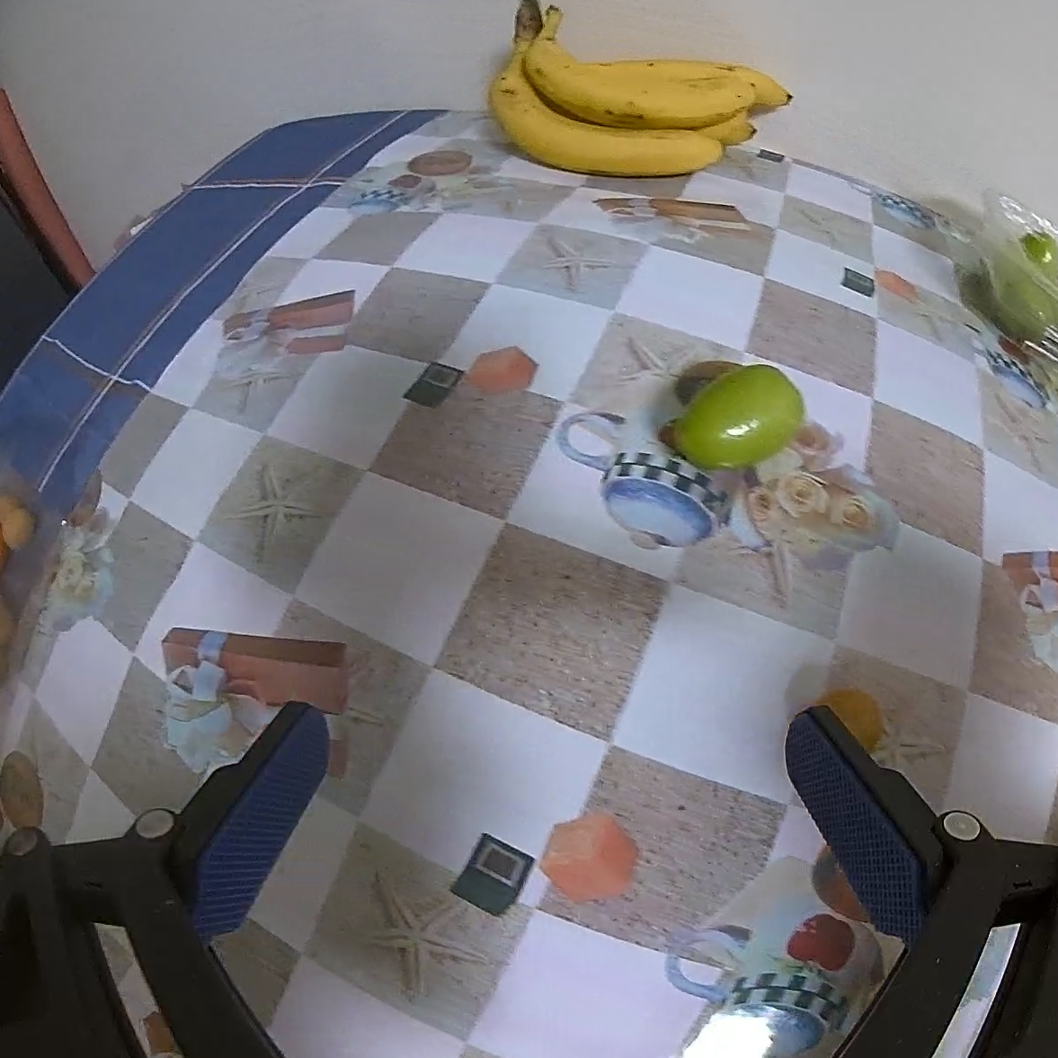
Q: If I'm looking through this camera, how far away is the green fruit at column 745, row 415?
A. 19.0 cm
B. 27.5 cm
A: A.
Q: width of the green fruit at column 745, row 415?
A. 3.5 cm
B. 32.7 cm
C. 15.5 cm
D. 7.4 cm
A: A.
